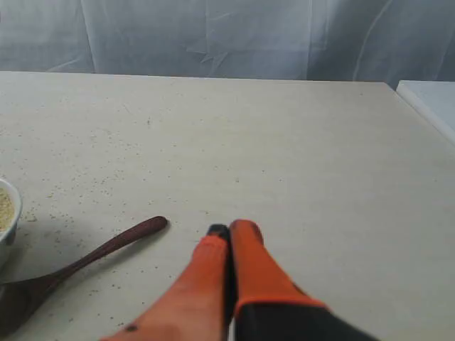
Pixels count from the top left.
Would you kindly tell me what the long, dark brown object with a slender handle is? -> A wooden spoon
Work out how far left or right the wooden spoon near 106,248 is from the claw. -> Left 0.107 m.
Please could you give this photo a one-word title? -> Tabletop
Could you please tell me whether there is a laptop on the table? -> No, there is no laptop on the table.
